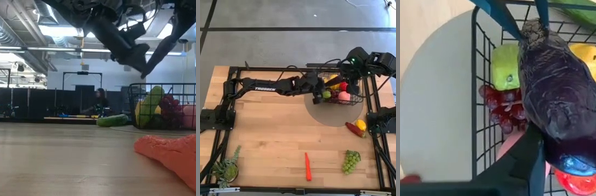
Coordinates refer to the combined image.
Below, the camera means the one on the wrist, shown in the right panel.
Guess how far the point at (549, 12) is from the lens.
Answer:
377 mm.
Of the two, the purple eggplant located at (564, 112) and the point at (468, 145), which one is farther back?
Answer:
The point at (468, 145).
What's the z-distance of the point at (406, 111) from the camera?
Answer:
362 mm.
So how far away from us is the point at (442, 132) in this picture?
Answer:
361 mm.
Estimate the distance from the camera to the point at (504, 69).
Answer:
258 mm.
